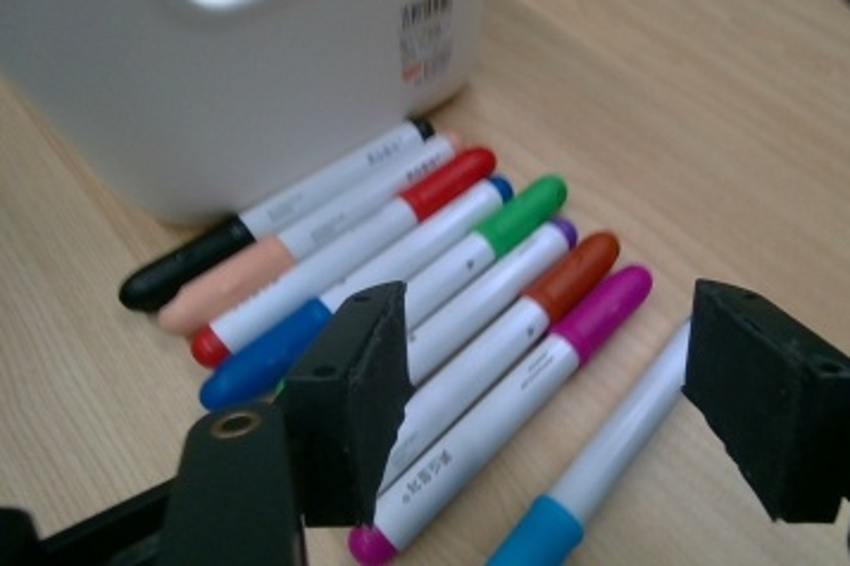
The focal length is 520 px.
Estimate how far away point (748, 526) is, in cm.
16.5
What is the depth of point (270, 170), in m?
0.191
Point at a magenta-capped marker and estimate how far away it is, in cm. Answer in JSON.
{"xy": [525, 388], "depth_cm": 16.7}
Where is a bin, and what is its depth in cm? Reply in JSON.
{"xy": [239, 77], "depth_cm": 15.7}
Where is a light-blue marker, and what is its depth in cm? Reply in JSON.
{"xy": [620, 443], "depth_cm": 16.2}
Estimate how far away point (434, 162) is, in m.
0.215
